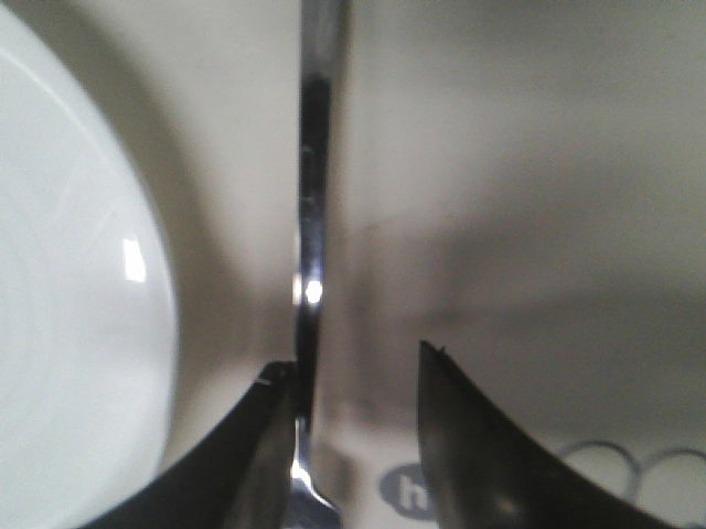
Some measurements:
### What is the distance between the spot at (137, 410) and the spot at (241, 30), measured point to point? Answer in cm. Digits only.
9.9

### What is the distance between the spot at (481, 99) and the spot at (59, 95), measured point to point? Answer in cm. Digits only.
9.2

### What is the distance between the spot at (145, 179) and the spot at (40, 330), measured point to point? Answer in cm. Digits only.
5.1

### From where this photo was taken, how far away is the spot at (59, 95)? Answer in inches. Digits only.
4.5

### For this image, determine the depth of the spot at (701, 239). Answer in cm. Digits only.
12.8

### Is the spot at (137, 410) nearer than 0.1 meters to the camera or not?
No

